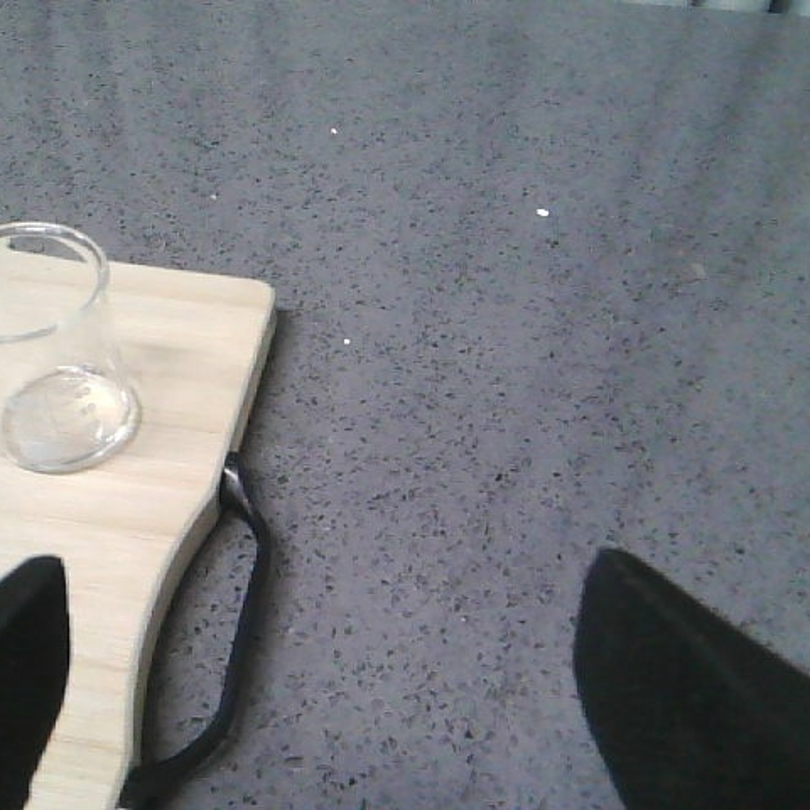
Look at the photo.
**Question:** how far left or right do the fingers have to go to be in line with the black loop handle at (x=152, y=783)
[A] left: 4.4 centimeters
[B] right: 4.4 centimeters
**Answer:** A

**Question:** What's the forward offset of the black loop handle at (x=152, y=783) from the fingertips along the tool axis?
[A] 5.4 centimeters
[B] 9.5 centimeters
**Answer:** A

